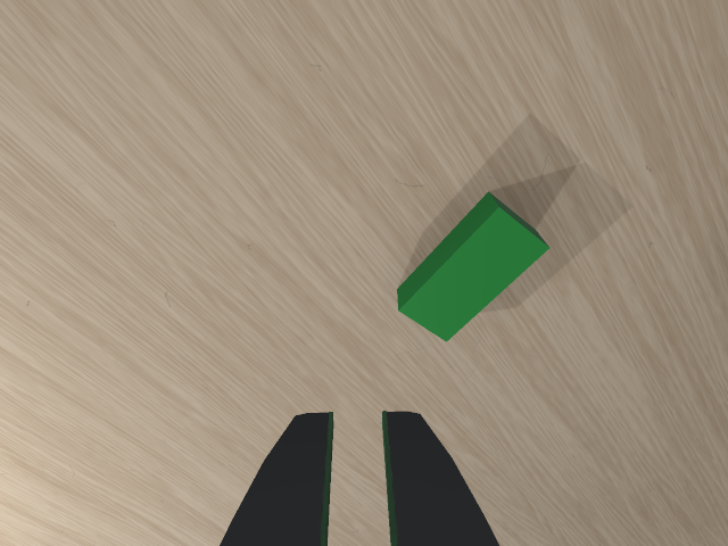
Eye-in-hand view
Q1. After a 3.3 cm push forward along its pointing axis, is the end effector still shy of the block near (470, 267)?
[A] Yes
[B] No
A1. A

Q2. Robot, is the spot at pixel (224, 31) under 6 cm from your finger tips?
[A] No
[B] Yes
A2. A

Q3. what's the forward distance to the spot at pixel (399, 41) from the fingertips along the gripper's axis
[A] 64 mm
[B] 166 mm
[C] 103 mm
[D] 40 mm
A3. C

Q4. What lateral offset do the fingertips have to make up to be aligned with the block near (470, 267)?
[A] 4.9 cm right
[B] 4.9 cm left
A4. A

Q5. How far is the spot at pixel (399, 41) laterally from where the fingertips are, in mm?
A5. 17 mm right

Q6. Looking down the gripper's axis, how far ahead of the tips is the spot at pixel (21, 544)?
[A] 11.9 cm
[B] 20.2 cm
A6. A

